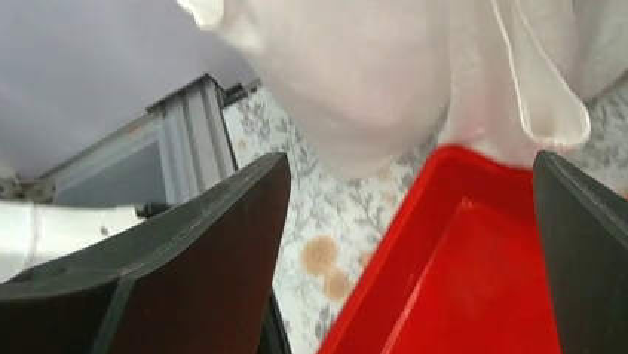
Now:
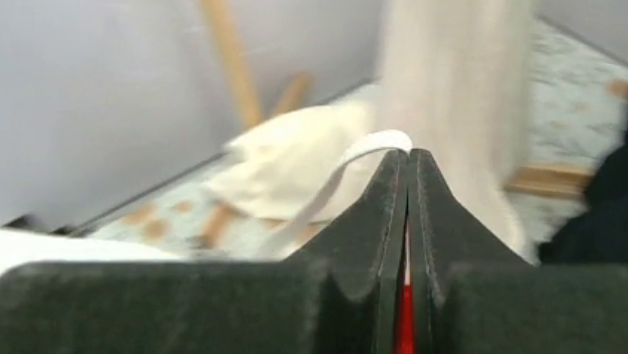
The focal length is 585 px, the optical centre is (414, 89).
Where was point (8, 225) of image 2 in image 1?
[194, 84]
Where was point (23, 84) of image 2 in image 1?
out of view
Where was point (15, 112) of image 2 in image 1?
out of view
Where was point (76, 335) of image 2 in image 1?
on the gripper
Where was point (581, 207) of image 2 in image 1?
out of view
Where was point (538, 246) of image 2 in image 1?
out of view
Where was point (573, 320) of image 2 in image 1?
on the gripper
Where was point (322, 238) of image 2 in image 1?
on the gripper
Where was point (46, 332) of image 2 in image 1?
on the gripper
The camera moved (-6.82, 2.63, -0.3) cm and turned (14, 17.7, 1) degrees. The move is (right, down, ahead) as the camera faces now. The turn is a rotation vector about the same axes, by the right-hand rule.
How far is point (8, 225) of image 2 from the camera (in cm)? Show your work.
In image 1: (194, 84)
Lens distortion: too large to triangulate
Depth by eye ~ 65.2 cm
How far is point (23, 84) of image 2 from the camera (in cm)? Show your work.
In image 1: out of view, so can't triangulate
Depth by eye ~ 58.7 cm
